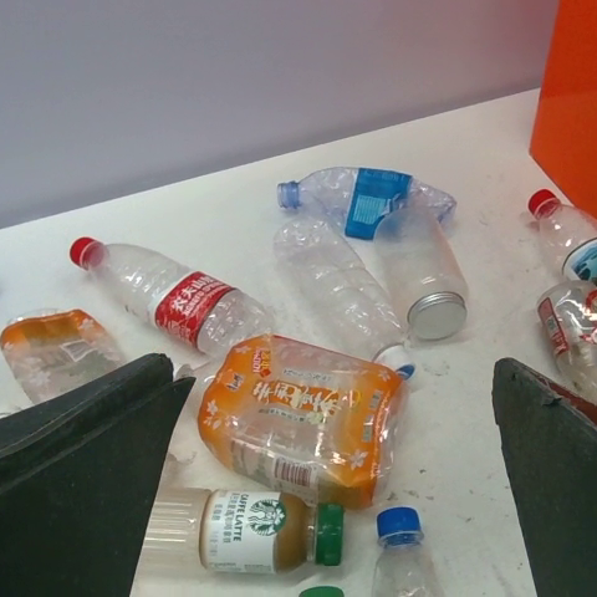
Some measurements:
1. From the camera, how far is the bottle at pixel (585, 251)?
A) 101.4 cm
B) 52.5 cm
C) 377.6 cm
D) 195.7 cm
B
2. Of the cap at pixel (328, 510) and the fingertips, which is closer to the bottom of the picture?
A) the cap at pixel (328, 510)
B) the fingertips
A
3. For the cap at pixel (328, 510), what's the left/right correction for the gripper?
1.0 cm to the left
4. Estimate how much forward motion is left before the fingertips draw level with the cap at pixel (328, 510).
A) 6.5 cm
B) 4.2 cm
B
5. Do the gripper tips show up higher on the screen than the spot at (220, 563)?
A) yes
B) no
A
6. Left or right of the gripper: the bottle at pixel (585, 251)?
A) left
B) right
B
